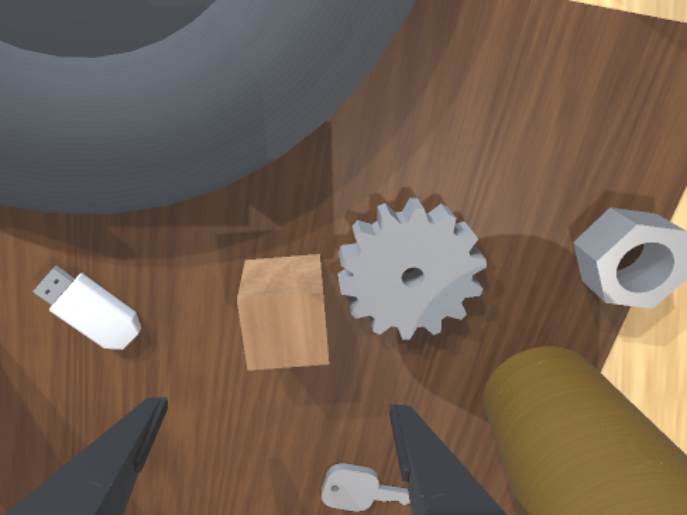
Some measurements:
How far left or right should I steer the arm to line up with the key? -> Probably 0.031 m to the right.
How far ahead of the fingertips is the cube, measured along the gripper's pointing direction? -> Around 0.028 m to go.
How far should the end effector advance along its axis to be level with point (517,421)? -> Approx. 0.034 m.
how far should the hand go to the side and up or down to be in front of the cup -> Move 0.096 m to the right and 0.022 m down to align with the cup.
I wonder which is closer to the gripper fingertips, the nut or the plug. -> Closer one's the plug.
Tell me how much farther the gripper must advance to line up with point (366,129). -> I'd say 0.055 m.
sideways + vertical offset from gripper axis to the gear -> Approximately 0.042 m to the right and 0.031 m up.
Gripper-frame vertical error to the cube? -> Move 0.016 m up.
